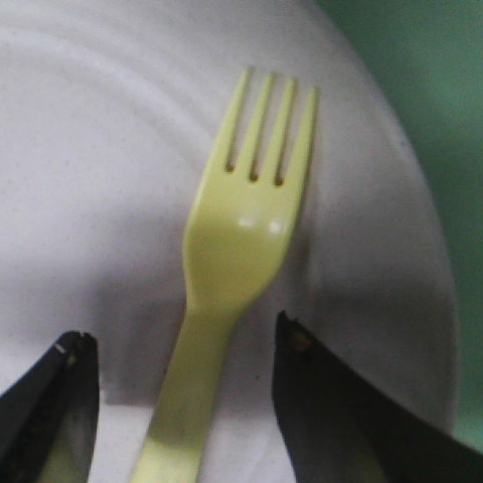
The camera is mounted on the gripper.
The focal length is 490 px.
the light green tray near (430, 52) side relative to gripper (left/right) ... Right
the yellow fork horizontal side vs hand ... Right
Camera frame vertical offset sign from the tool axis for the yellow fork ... Up
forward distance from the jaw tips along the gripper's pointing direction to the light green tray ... 1.0 inches
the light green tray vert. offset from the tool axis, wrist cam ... Up 2.7 inches
